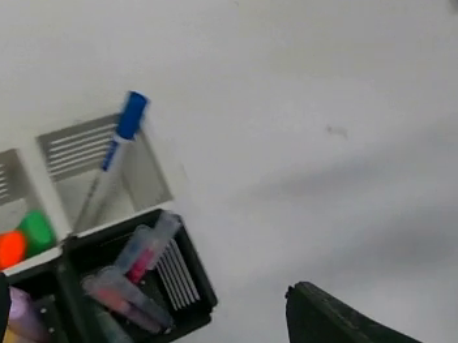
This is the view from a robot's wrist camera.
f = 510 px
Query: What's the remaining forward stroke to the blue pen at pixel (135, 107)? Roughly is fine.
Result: 8 in.
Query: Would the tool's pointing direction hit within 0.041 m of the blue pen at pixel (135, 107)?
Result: No.
